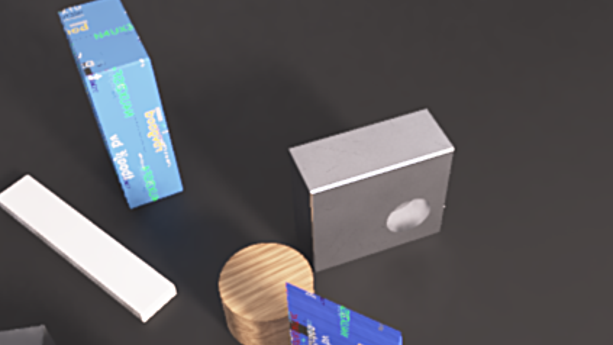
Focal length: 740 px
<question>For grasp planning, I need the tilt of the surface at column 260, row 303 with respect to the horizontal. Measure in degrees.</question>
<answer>approx. 0 degrees</answer>
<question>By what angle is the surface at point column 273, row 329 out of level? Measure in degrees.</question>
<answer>approx. 90 degrees</answer>
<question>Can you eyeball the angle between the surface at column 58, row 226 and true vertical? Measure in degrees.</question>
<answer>approx. 90 degrees</answer>
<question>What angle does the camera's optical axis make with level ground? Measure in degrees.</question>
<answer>approx. 47 degrees</answer>
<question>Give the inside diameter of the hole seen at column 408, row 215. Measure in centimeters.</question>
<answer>approx. 2 cm</answer>
